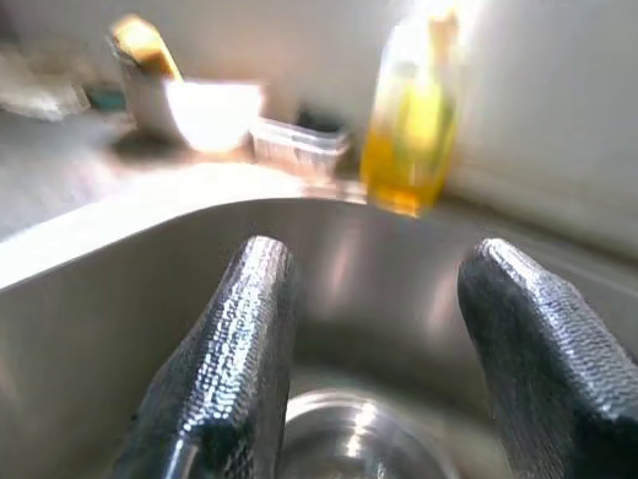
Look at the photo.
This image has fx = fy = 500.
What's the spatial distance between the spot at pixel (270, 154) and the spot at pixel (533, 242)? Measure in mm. Somewhere around 226 millimeters.
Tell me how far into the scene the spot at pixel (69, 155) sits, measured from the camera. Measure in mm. The spot at pixel (69, 155) sits about 390 millimeters away.
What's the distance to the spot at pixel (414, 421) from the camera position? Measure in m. The camera is 0.453 meters from the spot at pixel (414, 421).
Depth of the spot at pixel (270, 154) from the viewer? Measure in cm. 42.4 centimeters, roughly.
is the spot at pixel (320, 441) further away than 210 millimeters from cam Yes.
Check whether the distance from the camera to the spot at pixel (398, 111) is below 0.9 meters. Yes.
